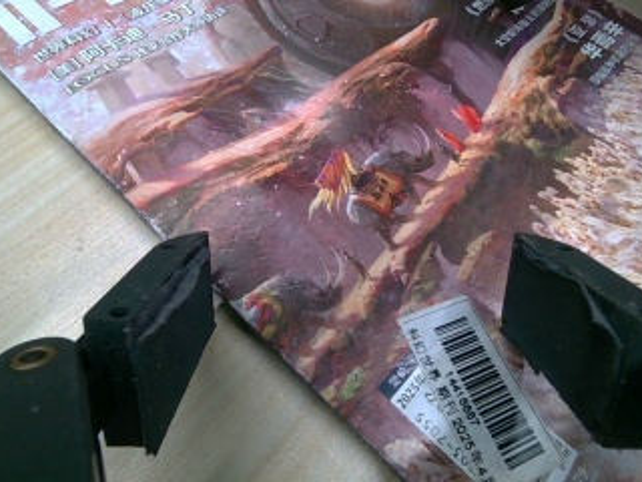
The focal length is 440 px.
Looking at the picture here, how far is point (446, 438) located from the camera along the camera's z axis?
9.8cm

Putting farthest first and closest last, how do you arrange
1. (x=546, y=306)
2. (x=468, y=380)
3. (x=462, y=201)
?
(x=462, y=201) → (x=468, y=380) → (x=546, y=306)

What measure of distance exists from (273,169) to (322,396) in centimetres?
6.4

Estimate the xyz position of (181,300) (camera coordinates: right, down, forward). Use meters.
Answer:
(-0.023, 0.010, 0.073)

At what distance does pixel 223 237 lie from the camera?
11.7 centimetres

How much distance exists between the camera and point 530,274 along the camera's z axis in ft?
0.28

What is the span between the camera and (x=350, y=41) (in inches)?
6.10

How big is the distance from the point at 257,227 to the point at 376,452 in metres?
0.06

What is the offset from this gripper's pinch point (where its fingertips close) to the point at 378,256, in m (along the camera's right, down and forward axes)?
(0.005, -0.003, 0.004)

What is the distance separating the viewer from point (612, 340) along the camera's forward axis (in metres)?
0.07

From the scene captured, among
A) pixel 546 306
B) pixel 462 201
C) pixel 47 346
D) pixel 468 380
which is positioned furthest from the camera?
pixel 462 201

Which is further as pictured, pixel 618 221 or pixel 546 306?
pixel 618 221

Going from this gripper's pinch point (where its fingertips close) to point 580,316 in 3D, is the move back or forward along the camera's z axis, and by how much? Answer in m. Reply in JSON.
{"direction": "back", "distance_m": 0.041}

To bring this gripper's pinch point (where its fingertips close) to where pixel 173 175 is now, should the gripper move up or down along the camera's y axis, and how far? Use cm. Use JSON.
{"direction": "up", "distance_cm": 2.6}

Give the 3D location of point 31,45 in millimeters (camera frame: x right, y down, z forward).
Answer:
(-97, -66, 146)

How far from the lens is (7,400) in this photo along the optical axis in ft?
0.16

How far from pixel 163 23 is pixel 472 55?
111 millimetres

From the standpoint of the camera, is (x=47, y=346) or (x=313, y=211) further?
(x=313, y=211)

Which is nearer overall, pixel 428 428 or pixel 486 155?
pixel 428 428

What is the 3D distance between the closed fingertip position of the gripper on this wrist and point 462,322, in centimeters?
2.8

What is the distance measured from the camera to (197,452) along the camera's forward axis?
9.2 centimetres

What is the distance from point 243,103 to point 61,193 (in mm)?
59

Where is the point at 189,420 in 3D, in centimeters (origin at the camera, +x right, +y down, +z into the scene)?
(-2.9, 3.9, 9.5)

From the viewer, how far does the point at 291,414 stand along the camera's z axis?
0.320 feet

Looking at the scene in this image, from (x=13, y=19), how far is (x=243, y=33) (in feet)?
0.26

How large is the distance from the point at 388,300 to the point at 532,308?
36 mm

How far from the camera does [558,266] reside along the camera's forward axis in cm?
7.9
